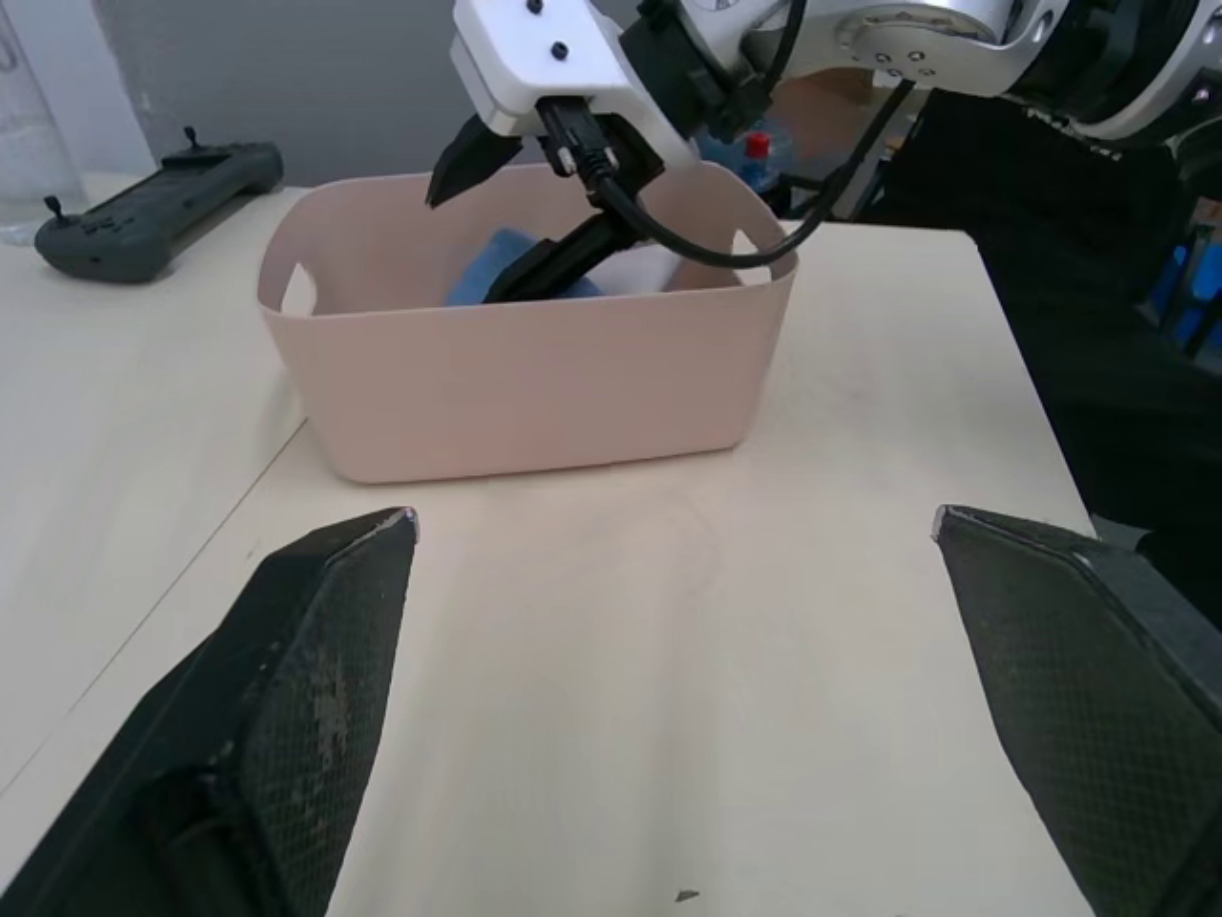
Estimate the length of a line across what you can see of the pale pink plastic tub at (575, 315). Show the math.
Physical span ≈ 20.9 cm
Edges: (275, 338), (787, 299)
Apparent span = sqrt((787 - 275)^2 + (338 - 299)^2) = 513 px
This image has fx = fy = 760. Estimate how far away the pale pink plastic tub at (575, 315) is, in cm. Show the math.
Distance = focal length * physical span / apparent span = 760 * 20.9 / 513 = 31.0 cm
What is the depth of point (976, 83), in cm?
28.6
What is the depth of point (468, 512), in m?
0.349
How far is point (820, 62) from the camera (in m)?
0.293
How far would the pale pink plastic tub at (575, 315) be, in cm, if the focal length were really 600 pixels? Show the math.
Distance = focal length * physical span / apparent span = 600 * 20.9 / 513 = 24.4 cm
